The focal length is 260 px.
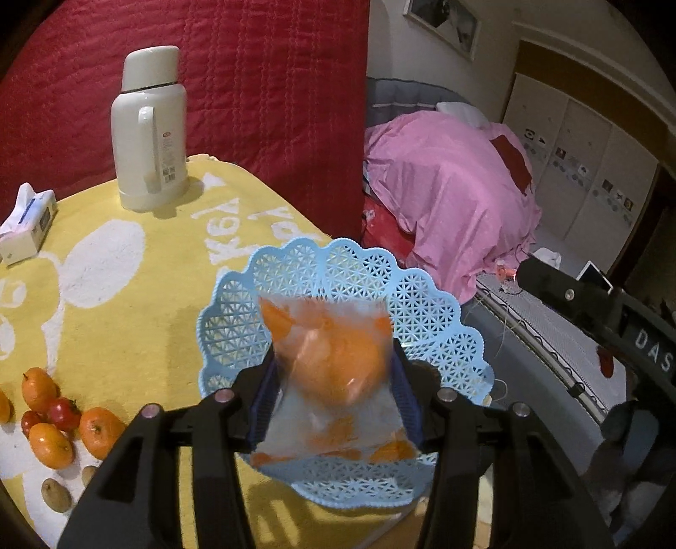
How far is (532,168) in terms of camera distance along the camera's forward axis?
2462mm

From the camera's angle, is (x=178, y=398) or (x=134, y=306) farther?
(x=134, y=306)

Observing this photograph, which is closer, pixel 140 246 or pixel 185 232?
pixel 140 246

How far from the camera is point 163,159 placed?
11.08 inches

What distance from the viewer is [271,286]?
0.697 feet

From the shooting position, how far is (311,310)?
4.48 inches

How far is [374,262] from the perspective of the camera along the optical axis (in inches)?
9.73

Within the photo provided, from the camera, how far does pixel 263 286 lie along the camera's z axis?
0.206 m

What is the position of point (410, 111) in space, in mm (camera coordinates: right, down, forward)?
(486, -1084, 1376)

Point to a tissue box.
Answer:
(27,224)

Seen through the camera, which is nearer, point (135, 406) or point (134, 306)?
point (135, 406)

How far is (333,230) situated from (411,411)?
1.179 m

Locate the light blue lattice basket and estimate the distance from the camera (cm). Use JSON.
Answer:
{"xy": [346, 270], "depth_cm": 24.7}

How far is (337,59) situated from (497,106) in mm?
2875

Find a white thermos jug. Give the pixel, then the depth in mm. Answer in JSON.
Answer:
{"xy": [148, 130], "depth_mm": 216}

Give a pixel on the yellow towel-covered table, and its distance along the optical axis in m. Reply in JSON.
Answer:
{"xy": [148, 304], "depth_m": 0.205}

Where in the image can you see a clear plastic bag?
[338,371]

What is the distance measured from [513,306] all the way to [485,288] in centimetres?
14.9

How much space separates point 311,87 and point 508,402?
153.0 cm

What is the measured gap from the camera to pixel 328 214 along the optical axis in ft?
3.805

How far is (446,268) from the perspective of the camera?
972mm

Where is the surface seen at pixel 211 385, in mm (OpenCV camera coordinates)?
(-72, 61, 128)
